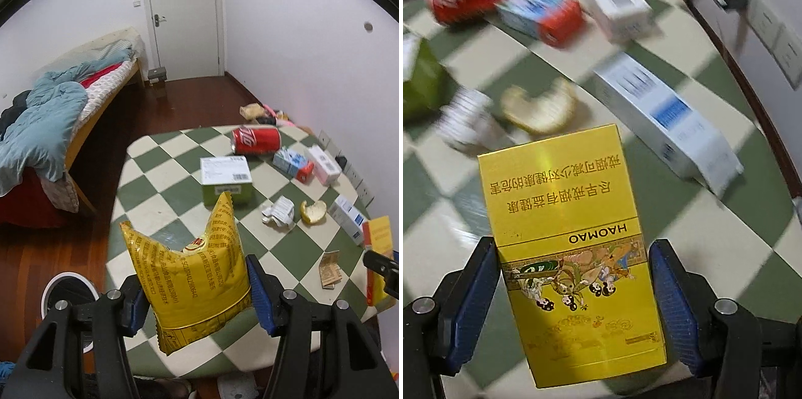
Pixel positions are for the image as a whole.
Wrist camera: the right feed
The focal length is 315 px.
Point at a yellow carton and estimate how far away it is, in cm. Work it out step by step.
Pixel: (571, 240)
Edge pixels: (503, 279), (645, 246)
Span in pixels = sqrt((645 - 503)^2 + (279 - 246)^2) = 146 px
Actual span: about 5.3 cm
Depth = focal length * actual span / span in pixels = 315 * 5.3 / 146 = 11.4 cm
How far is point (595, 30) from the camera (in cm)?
31.9
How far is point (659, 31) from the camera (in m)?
0.306
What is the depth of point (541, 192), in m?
0.113
